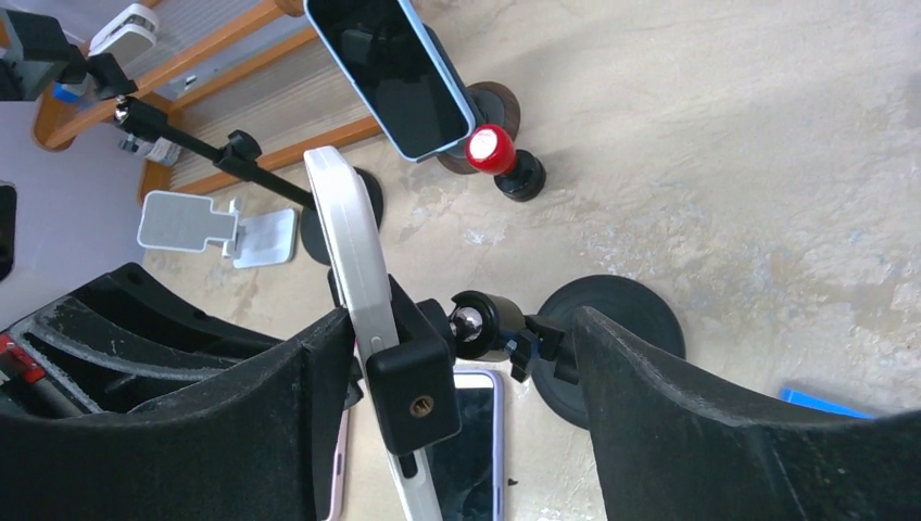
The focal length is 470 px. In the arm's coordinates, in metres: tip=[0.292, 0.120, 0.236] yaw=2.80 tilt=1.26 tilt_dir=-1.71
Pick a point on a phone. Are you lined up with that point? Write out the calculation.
Phone: at (373, 32)
Spot straight below the gripper: (637, 371)
Gap right in the image ≈ -0.131 m
Gap up in the image ≈ 0.243 m
Image right, in the arm's axes = (cos(yaw), sin(yaw)) = (cos(2.80), sin(2.80)) = (-0.942, 0.335)
Image up, in the arm's axes = (-sin(yaw), cos(yaw)) = (-0.335, -0.942)
Move = gap right × image right + gap up × image up = -0.131 × (-0.942, 0.335) + 0.243 × (-0.335, -0.942) = (0.042, -0.273) m
Goal = tip + move = (0.292, 0.120) + (0.042, -0.273) = (0.334, -0.153) m
Length of the move = √(0.042² + (-0.273)²) = 0.276 m
Lined up (within 0.02 m)? 0.276 ≥ 0.02, so no
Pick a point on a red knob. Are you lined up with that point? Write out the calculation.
Red knob: at (490, 152)
Spot straight below the gripper: (637, 371)
Gap right in the image ≈ -0.070 m
Gap up in the image ≈ 0.155 m
Image right, in the arm's axes = (cos(yaw), sin(yaw)) = (cos(2.80), sin(2.80)) = (-0.942, 0.335)
Image up, in the arm's axes = (-sin(yaw), cos(yaw)) = (-0.335, -0.942)
Move = gap right × image right + gap up × image up = -0.070 × (-0.942, 0.335) + 0.155 × (-0.335, -0.942) = (0.014, -0.169) m
Goal = tip + move = (0.292, 0.120) + (0.014, -0.169) = (0.306, -0.049) m
Length of the move = √(0.014² + (-0.169)²) = 0.170 m
Lined up (within 0.02 m)? 0.170 ≥ 0.02, so no
